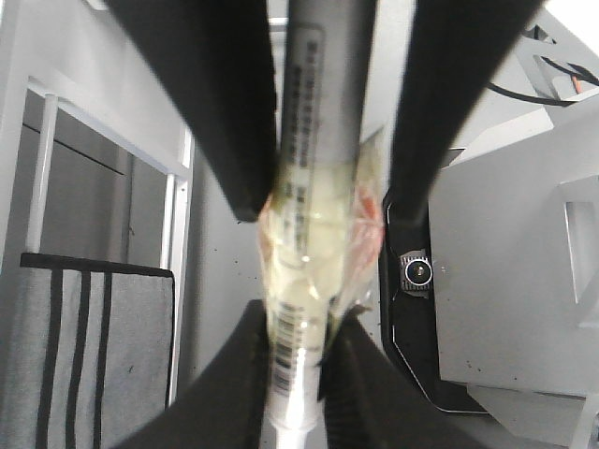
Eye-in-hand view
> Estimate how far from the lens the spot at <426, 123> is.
67 mm
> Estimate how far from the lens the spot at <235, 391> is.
74 mm
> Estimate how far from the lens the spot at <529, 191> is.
548 mm
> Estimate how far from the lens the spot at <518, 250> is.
567 mm
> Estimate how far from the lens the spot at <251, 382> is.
77 mm
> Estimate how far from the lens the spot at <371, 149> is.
98 mm
